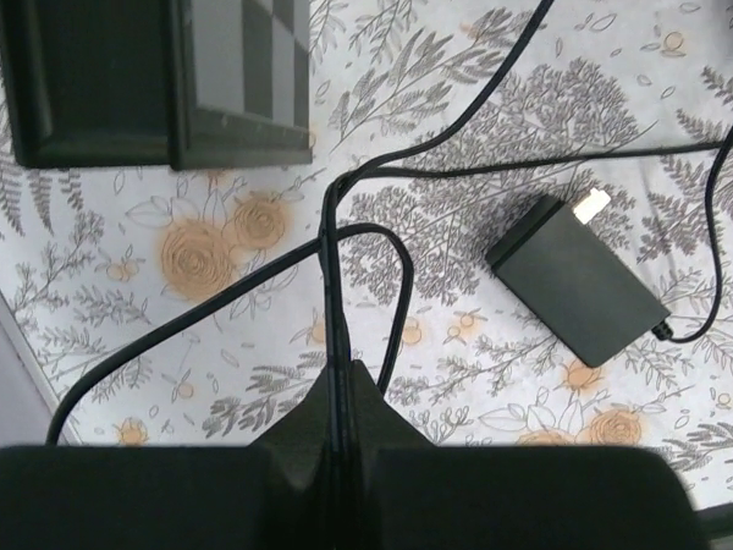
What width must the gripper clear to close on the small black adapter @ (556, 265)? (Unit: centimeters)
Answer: Best guess: 4.2 centimeters.
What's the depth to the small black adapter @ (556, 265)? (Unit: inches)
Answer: Maybe 9.2 inches.
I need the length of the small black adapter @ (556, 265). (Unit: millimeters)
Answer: It comes to about 75 millimeters.
